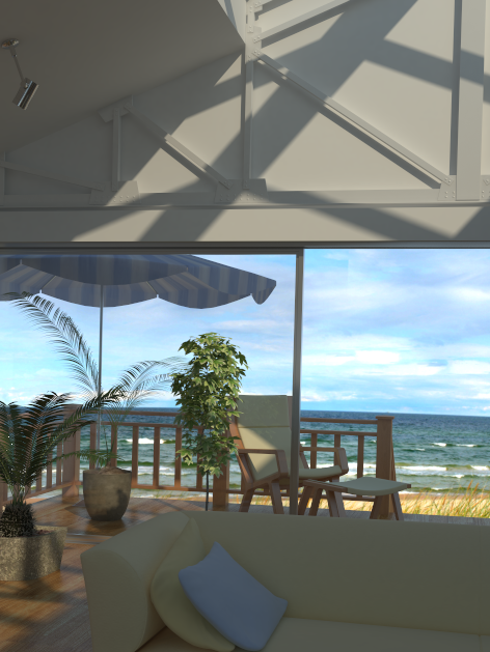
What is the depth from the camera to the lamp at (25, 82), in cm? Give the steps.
Edge pixels: (11, 38), (25, 109)
Physical size across the line of sight ≈ 38.0 cm
Size in pixels = √((25 − 11)² + (109 − 38)²) = 72 px
Focal length ≈ 920 px
Distance from the camera = focal length × physical size ÷ size in pixels = 920 × 38.0 ÷ 72 = 485.6 cm
